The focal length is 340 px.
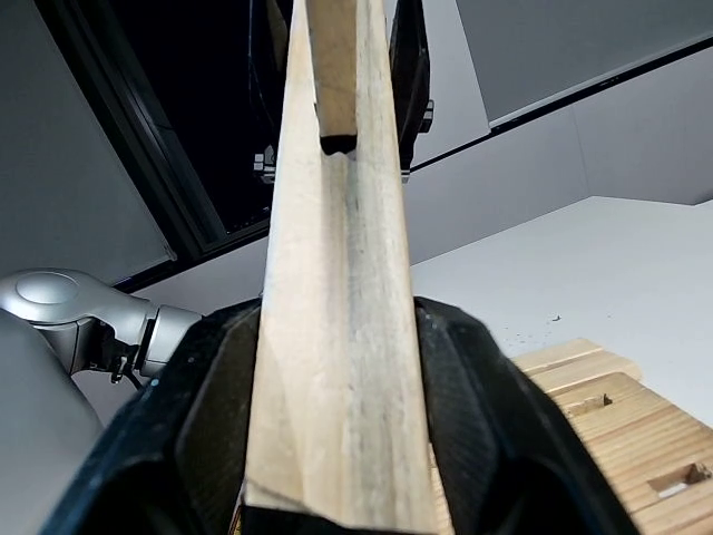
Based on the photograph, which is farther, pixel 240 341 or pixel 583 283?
pixel 583 283

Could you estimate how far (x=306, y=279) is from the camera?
8.7 cm

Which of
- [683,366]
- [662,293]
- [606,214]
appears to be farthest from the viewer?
[606,214]

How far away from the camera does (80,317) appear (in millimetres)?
299

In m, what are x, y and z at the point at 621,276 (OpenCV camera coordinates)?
(0.397, -0.014, 0.494)

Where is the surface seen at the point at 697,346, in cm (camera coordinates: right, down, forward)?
(34.9, 5.9, 33.4)

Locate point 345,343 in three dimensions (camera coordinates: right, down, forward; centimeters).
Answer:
(-0.1, 1.3, 7.9)

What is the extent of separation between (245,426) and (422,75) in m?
0.143

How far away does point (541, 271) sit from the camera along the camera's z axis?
60.4 centimetres

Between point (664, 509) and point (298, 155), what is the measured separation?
0.996ft

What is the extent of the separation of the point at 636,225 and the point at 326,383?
2.492 feet

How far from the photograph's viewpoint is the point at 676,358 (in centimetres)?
33.3

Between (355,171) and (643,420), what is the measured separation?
323 millimetres

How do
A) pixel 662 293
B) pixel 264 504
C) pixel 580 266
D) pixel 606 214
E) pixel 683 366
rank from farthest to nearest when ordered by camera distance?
pixel 606 214, pixel 580 266, pixel 662 293, pixel 683 366, pixel 264 504

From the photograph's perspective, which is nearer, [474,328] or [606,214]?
[474,328]

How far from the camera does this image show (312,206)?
9.6cm

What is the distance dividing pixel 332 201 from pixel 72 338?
31.4 centimetres

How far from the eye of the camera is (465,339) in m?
0.067

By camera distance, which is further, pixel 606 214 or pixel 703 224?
pixel 606 214

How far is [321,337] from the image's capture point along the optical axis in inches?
3.17

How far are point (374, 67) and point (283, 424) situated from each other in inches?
4.38

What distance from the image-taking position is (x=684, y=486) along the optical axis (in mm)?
219

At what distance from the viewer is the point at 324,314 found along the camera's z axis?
83 mm
